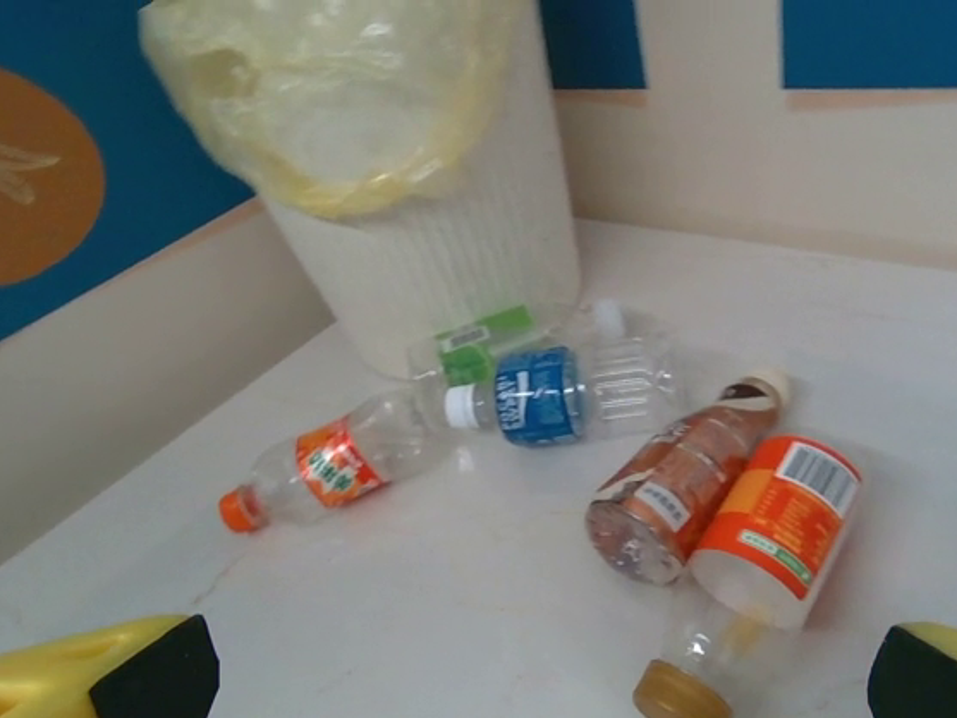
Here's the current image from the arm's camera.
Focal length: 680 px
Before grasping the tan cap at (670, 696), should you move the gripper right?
yep
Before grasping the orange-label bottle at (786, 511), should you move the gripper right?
yep
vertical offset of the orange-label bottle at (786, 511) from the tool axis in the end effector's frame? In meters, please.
0.107m down
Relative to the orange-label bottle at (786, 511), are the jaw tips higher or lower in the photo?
lower
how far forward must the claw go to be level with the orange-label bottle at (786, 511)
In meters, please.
about 0.188m
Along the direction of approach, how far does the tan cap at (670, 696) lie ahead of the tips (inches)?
about 5.0in
